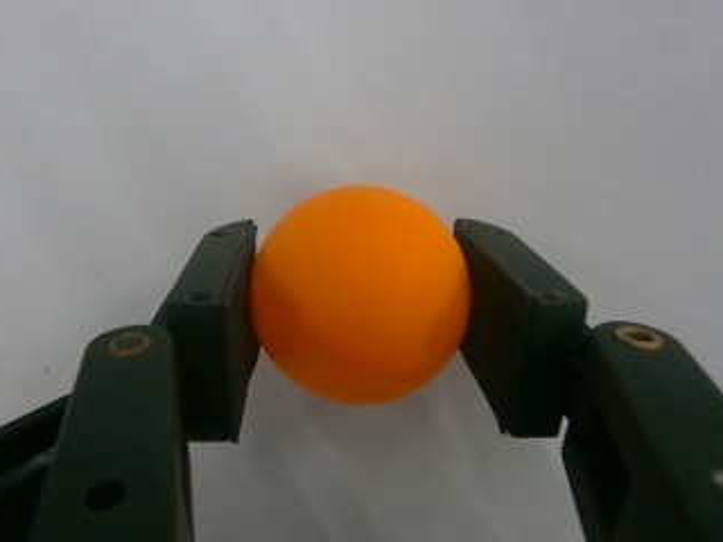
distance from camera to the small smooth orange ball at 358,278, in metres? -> ~0.09 metres
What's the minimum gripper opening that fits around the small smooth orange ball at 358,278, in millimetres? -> ~40 millimetres
